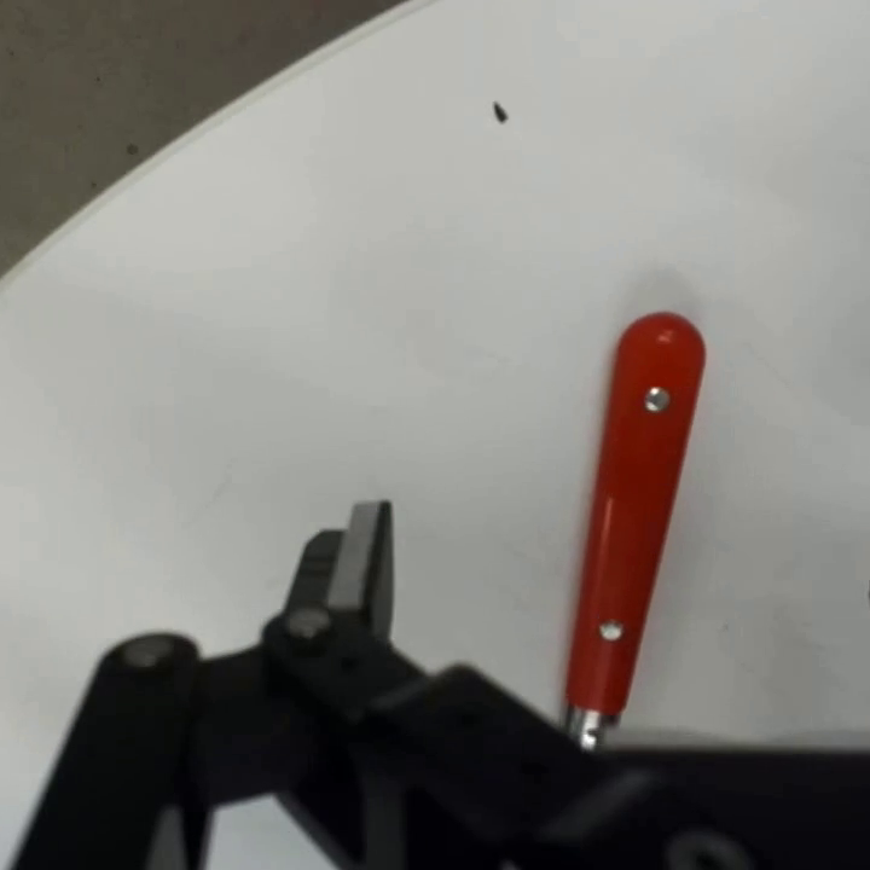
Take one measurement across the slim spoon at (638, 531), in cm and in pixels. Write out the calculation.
Physical size ≈ 1.6 cm
Edge pixels: (589, 522), (666, 536)
Size in pixels = √((666 − 589)² + (536 − 522)²) = 78 px
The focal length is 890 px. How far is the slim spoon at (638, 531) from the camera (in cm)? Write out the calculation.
Distance = focal length × physical size ÷ size in pixels = 890 × 1.6 ÷ 78 = 18.3 cm
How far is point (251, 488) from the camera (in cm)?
20.4
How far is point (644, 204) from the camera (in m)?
0.180
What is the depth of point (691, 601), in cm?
19.6
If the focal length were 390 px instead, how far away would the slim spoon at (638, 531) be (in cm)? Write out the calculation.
Distance = focal length × physical size ÷ size in pixels = 390 × 1.6 ÷ 78 = 8.0 cm
